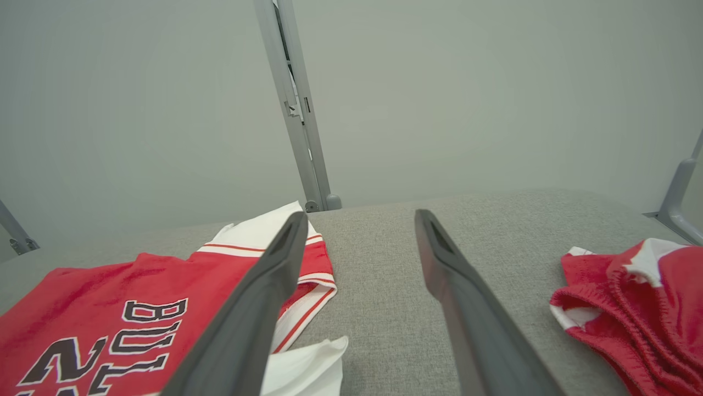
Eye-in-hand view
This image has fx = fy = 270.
Camera-to-spot at pixel (310,340) range?
1: 0.224 m
2: 0.101 m
3: 0.151 m
4: 0.068 m
1
Estimate the distance between the camera and the spot at pixel (241,219).
1: 1.583 m
2: 3.169 m
3: 0.395 m
4: 0.790 m
4
At what distance from the camera does the spot at pixel (146,329) appear?
1: 1.354 m
2: 0.759 m
3: 0.426 m
4: 0.239 m
4
From the spot at pixel (241,219), how far is the spot at pixel (637,258)?
1: 2.390 m
2: 0.798 m
3: 1.381 m
4: 4.136 m
2
What depth does the camera see the spot at pixel (240,21) at?
1: 2.137 m
2: 4.128 m
3: 0.573 m
4: 1.106 m
3
Can you tell how far the spot at pixel (637,258) is from the camera?
1: 0.196 m
2: 0.393 m
3: 0.098 m
1
